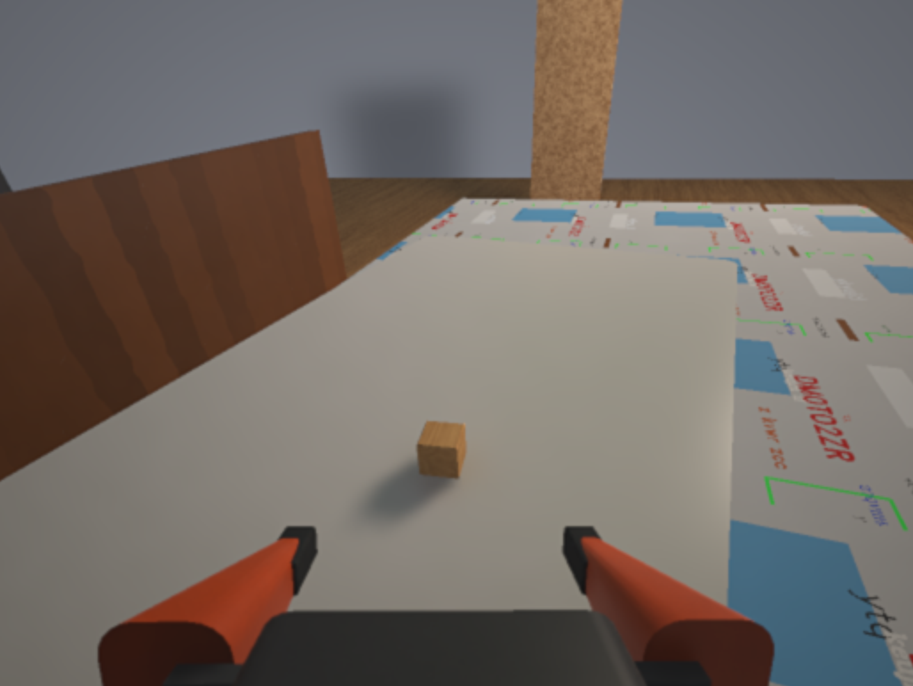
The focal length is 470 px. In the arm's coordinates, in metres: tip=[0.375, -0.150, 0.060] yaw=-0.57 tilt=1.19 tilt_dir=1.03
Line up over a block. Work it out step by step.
Block: pixel (441, 448)
Going straight down, the gripper lands at: (451, 642)
Gap right in the image ~ -0.003 m
Gap up in the image ~ 0.093 m
Image right, in the arm's axes = (cos(yaw), sin(yaw)) = (cos(-0.57), sin(-0.57)) = (0.842, -0.540)
Image up, in the arm's axes = (-sin(yaw), cos(yaw)) = (0.540, 0.842)
Move = gap right * image right + gap up * image up = -0.003 * (0.842, -0.540) + 0.093 * (0.540, 0.842) = (0.048, 0.080) m
Target = tip + move = (0.375, -0.150) + (0.048, 0.080) = (0.423, -0.070) m
Length of the move = sqrt(0.048**2 + 0.080**2) = 0.093 m
Lined up to begin with (within 0.02 m)? 0.093 >= 0.02, so no
